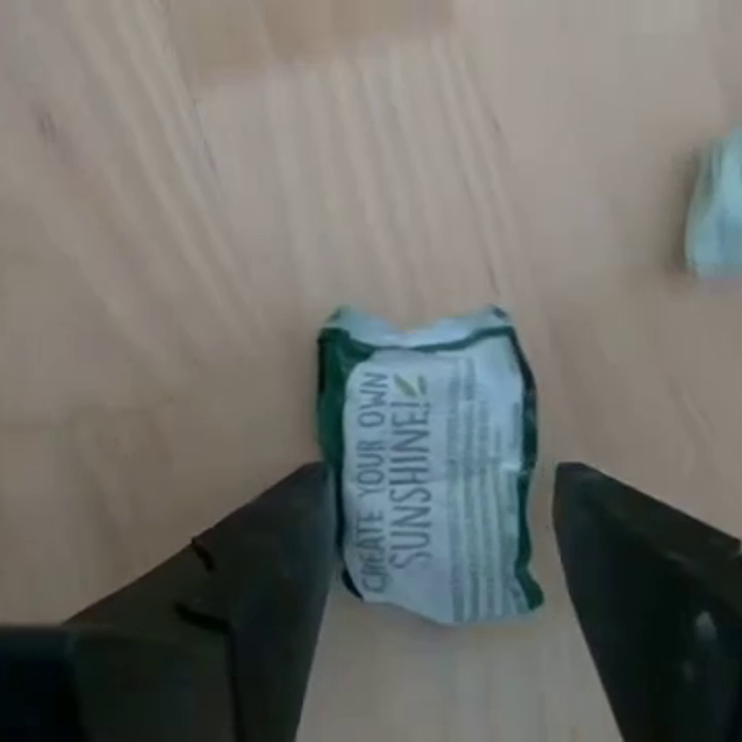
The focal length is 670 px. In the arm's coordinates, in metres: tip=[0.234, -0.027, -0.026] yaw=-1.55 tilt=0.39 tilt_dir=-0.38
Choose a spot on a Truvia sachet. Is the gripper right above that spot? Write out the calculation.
Truvia sachet: pixel (427, 388)
Going straight down, the gripper lands at: (439, 489)
Offset right in the picture ≈ -0.005 m
Offset up in the picture ≈ 0.017 m
Picture right, in the arm's axes = (cos(yaw), sin(yaw)) = (cos(-1.55), sin(-1.55)) = (0.021, -1.000)
Picture up, in the arm's axes = (-sin(yaw), cos(yaw)) = (1.000, 0.021)
Move = offset right * picture right + offset up * picture up = -0.005 * (0.021, -1.000) + 0.017 * (1.000, 0.021) = (0.017, 0.005) m
Target = tip + move = (0.234, -0.027) + (0.017, 0.005) = (0.251, -0.022) m
Length of the move = sqrt(0.017^2 + 0.005^2) = 0.018 m
Lined up (within 0.02 m)? 0.018 < 0.02, so yes
